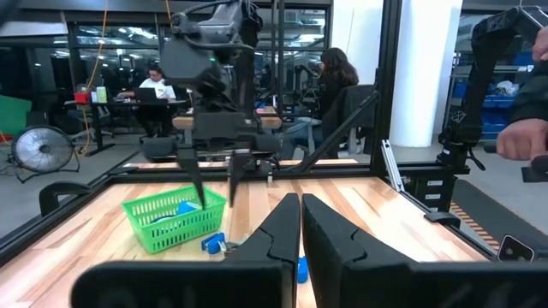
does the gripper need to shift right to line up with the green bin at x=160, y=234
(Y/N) N
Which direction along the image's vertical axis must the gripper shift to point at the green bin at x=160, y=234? Down
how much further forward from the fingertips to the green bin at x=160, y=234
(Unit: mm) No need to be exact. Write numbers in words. Two hundred sixty-four millimetres
